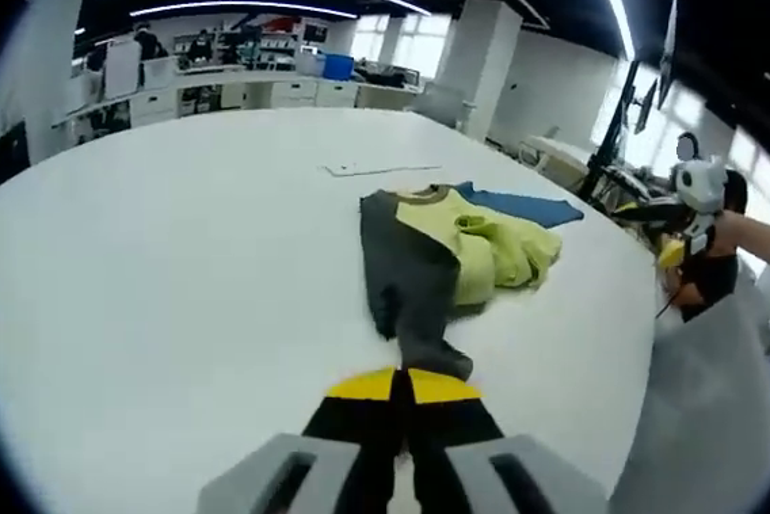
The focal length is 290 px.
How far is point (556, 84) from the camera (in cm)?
369.8
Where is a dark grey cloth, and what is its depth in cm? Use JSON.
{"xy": [411, 273], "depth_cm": 28.3}
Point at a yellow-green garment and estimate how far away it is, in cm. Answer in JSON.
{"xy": [502, 250], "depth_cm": 33.3}
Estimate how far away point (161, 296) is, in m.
0.199
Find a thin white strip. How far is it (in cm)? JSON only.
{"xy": [324, 11], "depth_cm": 507.0}
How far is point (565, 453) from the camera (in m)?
0.164
